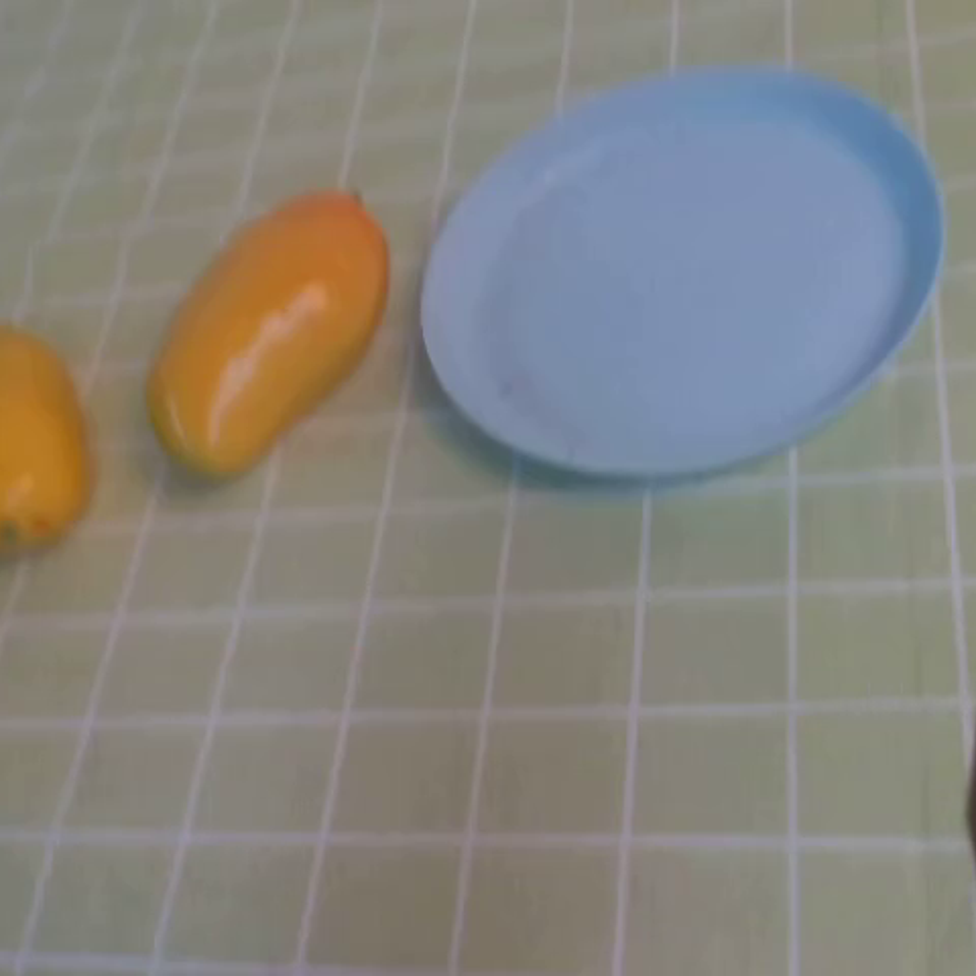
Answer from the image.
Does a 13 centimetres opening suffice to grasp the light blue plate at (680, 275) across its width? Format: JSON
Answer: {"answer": false}
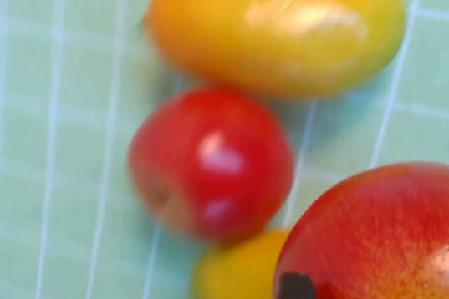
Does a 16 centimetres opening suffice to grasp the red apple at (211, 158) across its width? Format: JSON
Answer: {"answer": true}
